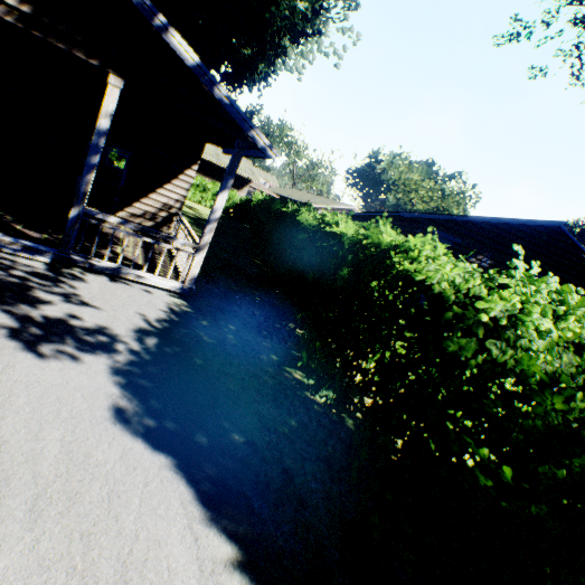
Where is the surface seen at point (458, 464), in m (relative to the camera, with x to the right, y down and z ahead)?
(1.26, 1.32, 2.83)

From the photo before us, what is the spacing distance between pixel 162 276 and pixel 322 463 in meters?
5.69

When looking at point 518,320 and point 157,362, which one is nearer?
point 518,320

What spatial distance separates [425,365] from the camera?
3707 millimetres

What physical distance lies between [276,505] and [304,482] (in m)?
0.56

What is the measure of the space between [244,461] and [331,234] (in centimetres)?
538

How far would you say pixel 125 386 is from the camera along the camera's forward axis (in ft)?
13.9

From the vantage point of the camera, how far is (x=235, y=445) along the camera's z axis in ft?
13.5

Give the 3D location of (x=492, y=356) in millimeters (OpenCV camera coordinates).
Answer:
(1504, 478, 2769)

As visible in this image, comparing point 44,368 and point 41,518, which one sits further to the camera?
point 44,368

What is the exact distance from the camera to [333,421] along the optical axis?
563cm

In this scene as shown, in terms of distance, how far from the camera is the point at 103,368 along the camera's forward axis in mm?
4381

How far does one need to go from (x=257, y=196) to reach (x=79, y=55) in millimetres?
25543

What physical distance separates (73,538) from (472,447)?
9.51ft

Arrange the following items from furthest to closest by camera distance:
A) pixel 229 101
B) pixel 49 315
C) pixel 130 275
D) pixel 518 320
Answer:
1. pixel 130 275
2. pixel 229 101
3. pixel 49 315
4. pixel 518 320

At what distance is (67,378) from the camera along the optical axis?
3941 mm

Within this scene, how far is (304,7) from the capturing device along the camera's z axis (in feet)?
55.6

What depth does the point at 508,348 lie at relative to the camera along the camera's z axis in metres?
2.76

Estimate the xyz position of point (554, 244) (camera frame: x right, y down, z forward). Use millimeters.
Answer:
(11388, -2114, 15992)

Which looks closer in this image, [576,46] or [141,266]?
[141,266]

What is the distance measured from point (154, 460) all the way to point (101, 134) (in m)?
5.78

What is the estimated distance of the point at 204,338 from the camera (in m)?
6.42

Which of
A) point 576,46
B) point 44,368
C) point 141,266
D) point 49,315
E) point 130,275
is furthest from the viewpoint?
point 576,46
